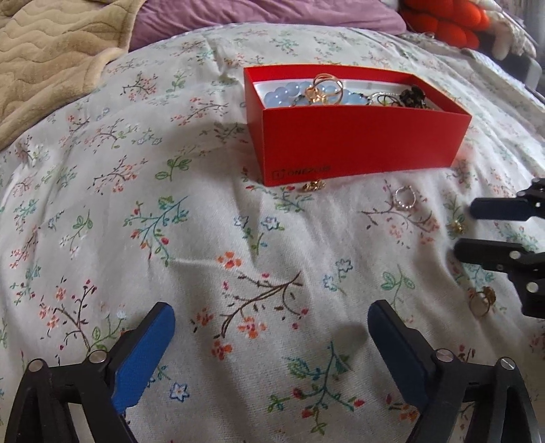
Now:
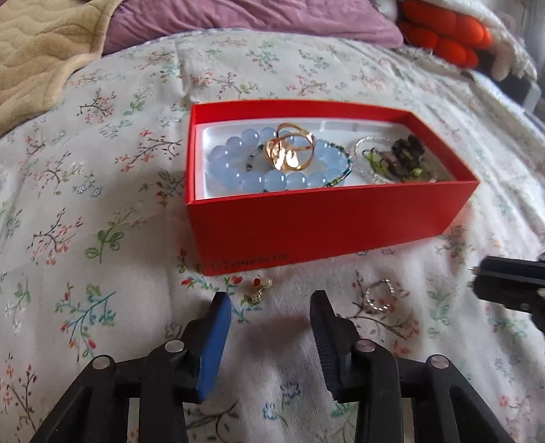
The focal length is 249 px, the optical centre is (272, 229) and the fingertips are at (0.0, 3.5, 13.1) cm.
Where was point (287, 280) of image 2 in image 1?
[332, 184]
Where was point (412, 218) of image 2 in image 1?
[422, 142]
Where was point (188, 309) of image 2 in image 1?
[253, 205]
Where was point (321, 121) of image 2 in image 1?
[343, 81]
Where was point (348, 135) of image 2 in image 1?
[365, 91]
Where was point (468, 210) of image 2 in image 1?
[471, 150]
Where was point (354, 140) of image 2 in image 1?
[369, 94]
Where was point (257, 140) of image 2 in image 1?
[298, 90]
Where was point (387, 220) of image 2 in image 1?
[403, 140]
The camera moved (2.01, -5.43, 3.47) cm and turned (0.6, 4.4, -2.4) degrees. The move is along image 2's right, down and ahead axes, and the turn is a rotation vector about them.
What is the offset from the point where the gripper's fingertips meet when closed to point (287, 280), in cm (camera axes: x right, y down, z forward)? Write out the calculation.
Same point in image 1: (332, 184)
Lens distortion: small
Without the rotation = (332, 184) rotated by (-0.6, -4.4, 2.4) degrees = (314, 189)
Shift in y = 189 - 280 = -91 px
Pixels from centre = 189 - 229 = -40 px
Depth = (focal length * move down - pixels from centre * move ahead) / shift = (249 * (-5.43) - (-40) * 3.47) / (-91) = (-1352.07 - (-138.8)) / (-91) = -1213.27 / (-91) = 13.3 cm
Right of the camera = (x - centre x) * depth / focal length = (287 - 272) * 13.3 / 249 = 0.8 cm
Down from the camera = (y - centre y) * depth / focal length = (280 - 229) * 13.3 / 249 = 2.7 cm
From the fingertips = (right, down, depth) - fingertips = (0.8, 2.7, 13.3) - (0.0, 3.5, 13.1) = (0.8, -0.8, 0.2) cm
Between the fingers? yes
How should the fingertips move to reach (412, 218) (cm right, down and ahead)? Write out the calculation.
Same point in image 1: (422, 142)
Lens distortion: too large to triangulate
Depth ≈ 13.2 cm
Right of the camera ≈ 8.3 cm
Down from the camera ≈ -0.6 cm
From the fingertips = (right, down, depth) - fingertips = (8.3, -0.6, 13.2) - (0.0, 3.5, 13.1) = (8.3, -4.1, 0.1) cm
Between the fingers? no
